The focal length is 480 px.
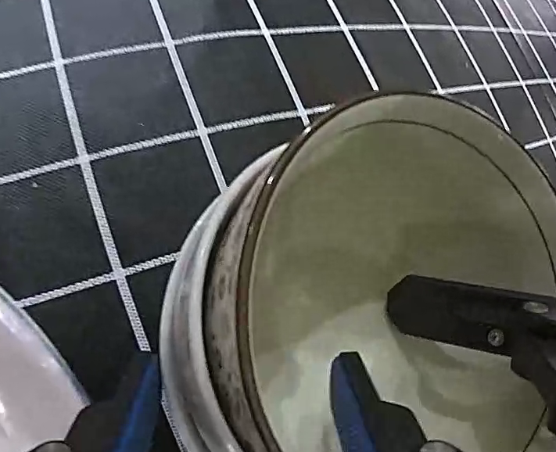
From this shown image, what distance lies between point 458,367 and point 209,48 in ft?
0.556

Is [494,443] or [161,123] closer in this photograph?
[494,443]

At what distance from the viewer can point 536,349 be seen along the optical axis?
0.099 meters

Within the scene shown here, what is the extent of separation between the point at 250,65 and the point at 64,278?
0.128 meters

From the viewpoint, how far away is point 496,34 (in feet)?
1.050

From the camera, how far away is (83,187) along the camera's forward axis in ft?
0.554

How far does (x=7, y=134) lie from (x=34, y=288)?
6.2 cm

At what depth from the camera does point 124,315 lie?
163 mm

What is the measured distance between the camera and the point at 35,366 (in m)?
0.107

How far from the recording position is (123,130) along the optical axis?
182 mm

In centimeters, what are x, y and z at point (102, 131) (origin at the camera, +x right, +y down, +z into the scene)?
(-6.9, -3.8, 17.8)

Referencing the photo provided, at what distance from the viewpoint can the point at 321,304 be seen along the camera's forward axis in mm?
128

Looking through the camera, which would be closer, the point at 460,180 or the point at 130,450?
the point at 130,450

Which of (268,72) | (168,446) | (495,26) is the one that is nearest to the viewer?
(168,446)

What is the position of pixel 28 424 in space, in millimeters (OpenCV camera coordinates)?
(-70, 56, 113)

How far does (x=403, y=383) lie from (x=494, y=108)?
0.731 ft

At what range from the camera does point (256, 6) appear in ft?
0.749

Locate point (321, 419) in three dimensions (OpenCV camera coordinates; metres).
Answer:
(0.012, 0.052, 0.122)

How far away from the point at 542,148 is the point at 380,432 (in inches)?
11.36

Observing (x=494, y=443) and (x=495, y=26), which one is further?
(x=495, y=26)

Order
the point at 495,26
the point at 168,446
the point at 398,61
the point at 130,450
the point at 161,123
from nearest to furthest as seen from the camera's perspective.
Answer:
the point at 130,450
the point at 168,446
the point at 161,123
the point at 398,61
the point at 495,26

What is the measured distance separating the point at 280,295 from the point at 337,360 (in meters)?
0.023

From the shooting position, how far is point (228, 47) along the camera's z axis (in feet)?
0.700
